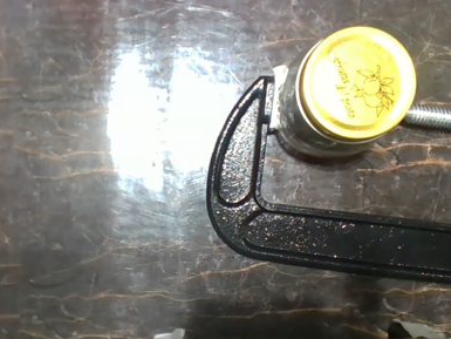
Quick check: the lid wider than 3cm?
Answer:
yes
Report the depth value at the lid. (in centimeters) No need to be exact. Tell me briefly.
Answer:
It's about 33cm away.
